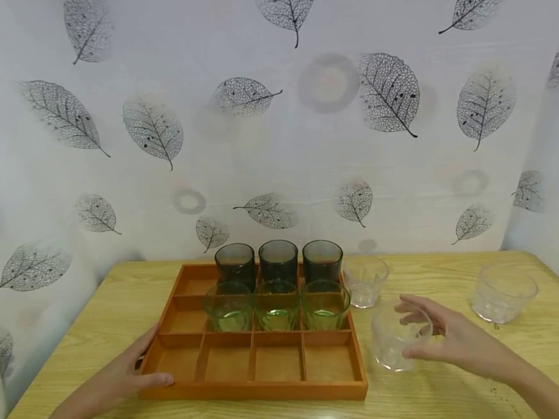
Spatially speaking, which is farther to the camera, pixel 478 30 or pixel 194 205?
pixel 194 205

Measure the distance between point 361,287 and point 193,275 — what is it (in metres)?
0.38

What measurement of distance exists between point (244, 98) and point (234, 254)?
33.4 cm

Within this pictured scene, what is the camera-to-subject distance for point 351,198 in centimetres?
64.2

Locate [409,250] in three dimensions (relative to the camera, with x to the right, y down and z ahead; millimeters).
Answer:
(305, 106, 717)

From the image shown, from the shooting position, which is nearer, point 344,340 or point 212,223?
point 344,340

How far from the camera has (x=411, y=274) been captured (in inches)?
26.85

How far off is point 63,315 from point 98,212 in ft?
0.78

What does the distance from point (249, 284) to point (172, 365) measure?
195mm

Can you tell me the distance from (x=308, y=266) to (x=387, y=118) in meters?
0.33

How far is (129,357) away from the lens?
1.441ft

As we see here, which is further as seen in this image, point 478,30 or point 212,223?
point 212,223

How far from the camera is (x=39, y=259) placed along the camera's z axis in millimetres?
560

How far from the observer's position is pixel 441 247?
704mm

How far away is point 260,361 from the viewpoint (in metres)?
0.51

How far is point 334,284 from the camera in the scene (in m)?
0.55

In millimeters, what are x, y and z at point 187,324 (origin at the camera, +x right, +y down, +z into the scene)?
(-177, 246, 583)

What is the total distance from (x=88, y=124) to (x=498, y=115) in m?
0.74

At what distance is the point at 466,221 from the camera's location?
0.67m

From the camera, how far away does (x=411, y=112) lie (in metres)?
0.53

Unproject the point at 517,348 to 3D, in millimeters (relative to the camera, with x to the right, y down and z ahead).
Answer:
(395, 256, 516)
